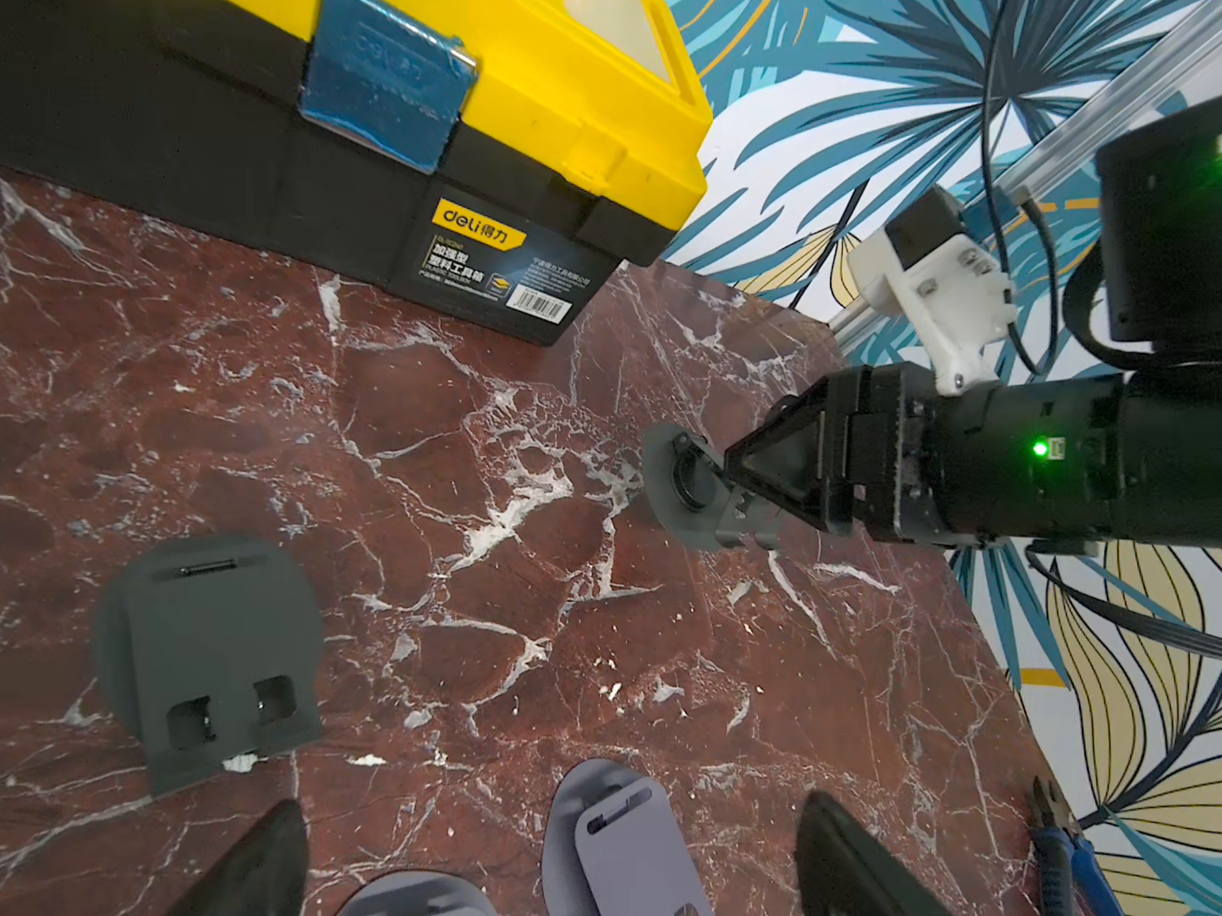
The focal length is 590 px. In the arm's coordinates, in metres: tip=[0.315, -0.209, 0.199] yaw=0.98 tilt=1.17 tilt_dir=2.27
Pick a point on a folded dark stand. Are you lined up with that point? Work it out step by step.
Folded dark stand: at (211, 647)
Where the gripper would land if lowered vertically: (286, 887)
Gap right in the image ≈ -0.050 m
Gap up in the image ≈ 0.073 m
Image right, in the arm's axes = (cos(yaw), sin(yaw)) = (cos(0.98), sin(0.98)) = (0.557, 0.830)
Image up, in the arm's axes = (-sin(yaw), cos(yaw)) = (-0.830, 0.557)
Move = gap right × image right + gap up × image up = -0.050 × (0.557, 0.830) + 0.073 × (-0.830, 0.557) = (-0.088, -0.001) m
Goal = tip + move = (0.315, -0.209) + (-0.088, -0.001) = (0.227, -0.210) m
Distance to move = √((-0.088)² + (-0.001)²) = 0.088 m
Lined up (within 0.02 m)? 0.088 ≥ 0.02, so no
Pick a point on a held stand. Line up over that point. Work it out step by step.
Held stand: at (685, 496)
Where the gripper would land if lowered vertically: (286, 887)
Gap right in the image ≈ 0.179 m
Gap up in the image ≈ 0.197 m
Image right, in the arm's axes = (cos(yaw), sin(yaw)) = (cos(0.98), sin(0.98)) = (0.557, 0.830)
Image up, in the arm's axes = (-sin(yaw), cos(yaw)) = (-0.830, 0.557)
Move = gap right × image right + gap up × image up = 0.179 × (0.557, 0.830) + 0.197 × (-0.830, 0.557) = (-0.064, 0.258) m
Goal = tip + move = (0.315, -0.209) + (-0.064, 0.258) = (0.251, 0.049) m
Distance to move = √((-0.064)² + 0.258²) = 0.266 m
Lined up to begin with (within 0.02 m)? 0.266 ≥ 0.02, so no
